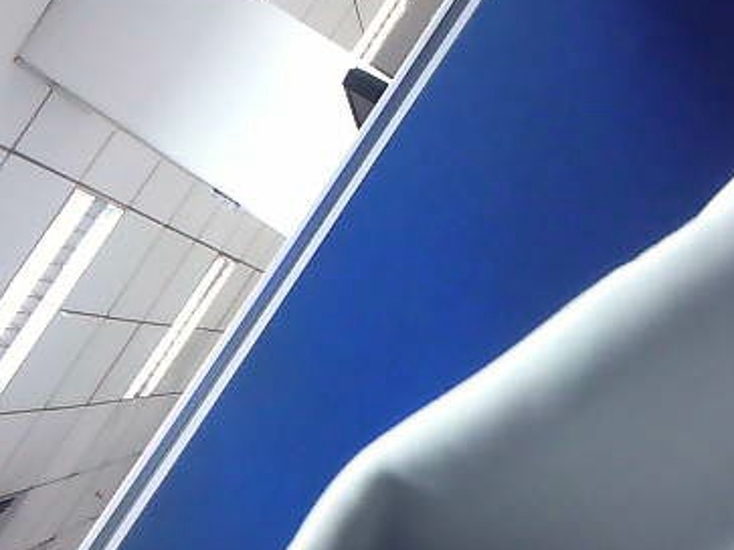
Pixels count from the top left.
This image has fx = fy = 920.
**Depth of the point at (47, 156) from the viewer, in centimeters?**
275.8 centimeters

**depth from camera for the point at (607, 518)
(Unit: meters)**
0.150 meters

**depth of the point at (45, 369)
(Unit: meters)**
3.377 meters

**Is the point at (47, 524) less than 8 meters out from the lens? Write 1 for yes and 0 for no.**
1

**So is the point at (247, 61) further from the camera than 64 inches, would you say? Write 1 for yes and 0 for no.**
1

